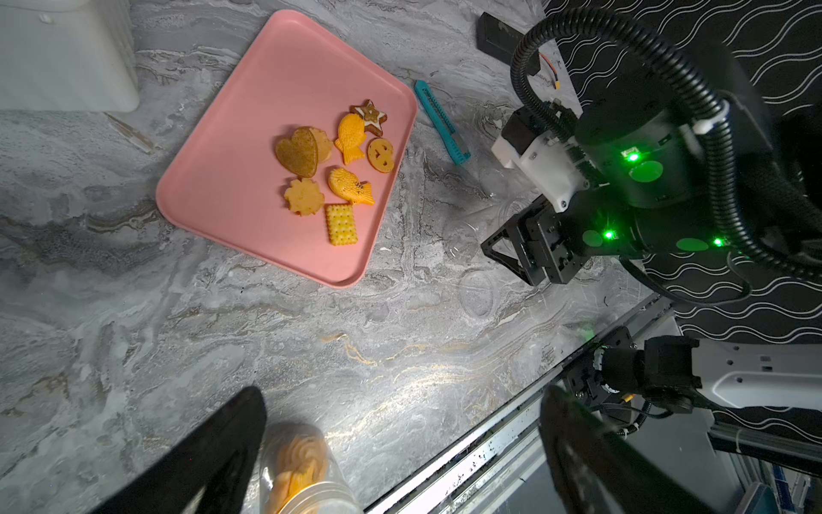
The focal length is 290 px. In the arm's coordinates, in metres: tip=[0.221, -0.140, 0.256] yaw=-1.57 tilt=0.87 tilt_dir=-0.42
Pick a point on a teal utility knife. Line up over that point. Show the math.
Teal utility knife: at (439, 121)
Going straight down, the gripper lands at: (304, 360)
Error right in the picture ≈ 0.170 m
Error up in the picture ≈ 0.330 m
Picture right, in the arm's axes = (cos(yaw), sin(yaw)) = (cos(-1.57), sin(-1.57)) = (0.001, -1.000)
Picture up, in the arm's axes = (-sin(yaw), cos(yaw)) = (1.000, 0.001)
Move = error right × picture right + error up × picture up = 0.170 × (0.001, -1.000) + 0.330 × (1.000, 0.001) = (0.330, -0.170) m
Target = tip + move = (0.221, -0.140) + (0.330, -0.170) = (0.551, -0.310) m
Distance to move = √(0.330² + (-0.170)²) = 0.371 m
Lined up before moving (within 0.02 m)? 0.371 ≥ 0.02, so no
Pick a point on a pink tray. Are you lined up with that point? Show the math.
Pink tray: at (268, 110)
Going straight down, the gripper lands at: (304, 360)
Error right in the picture ≈ -0.070 m
Error up in the picture ≈ 0.268 m
Picture right, in the arm's axes = (cos(yaw), sin(yaw)) = (cos(-1.57), sin(-1.57)) = (0.001, -1.000)
Picture up, in the arm's axes = (-sin(yaw), cos(yaw)) = (1.000, 0.001)
Move = error right × picture right + error up × picture up = -0.070 × (0.001, -1.000) + 0.268 × (1.000, 0.001) = (0.268, 0.070) m
Target = tip + move = (0.221, -0.140) + (0.268, 0.070) = (0.489, -0.070) m
Distance to move = √(0.268² + 0.070²) = 0.277 m
Lined up (within 0.02 m)? 0.277 ≥ 0.02, so no
